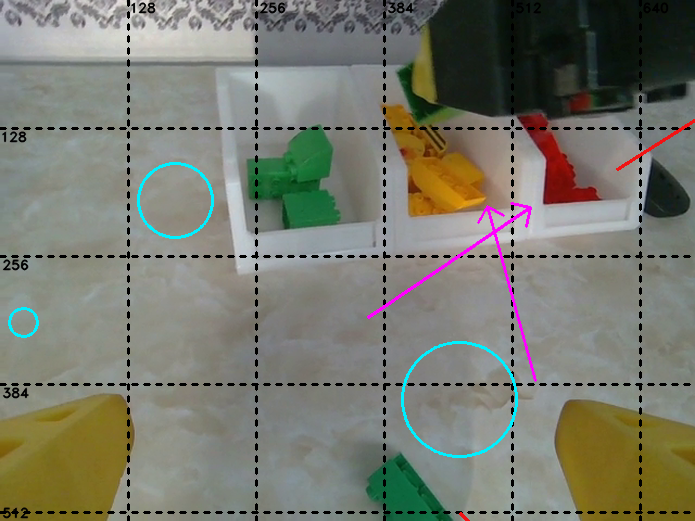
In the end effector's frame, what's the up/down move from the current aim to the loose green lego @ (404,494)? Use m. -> 0.148 down
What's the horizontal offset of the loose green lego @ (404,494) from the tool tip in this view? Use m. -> 0.034 right
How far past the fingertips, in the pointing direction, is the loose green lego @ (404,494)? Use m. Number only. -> 0.087
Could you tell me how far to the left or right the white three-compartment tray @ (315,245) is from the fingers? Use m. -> 0.021 left
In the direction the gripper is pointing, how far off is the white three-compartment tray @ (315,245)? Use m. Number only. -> 0.222
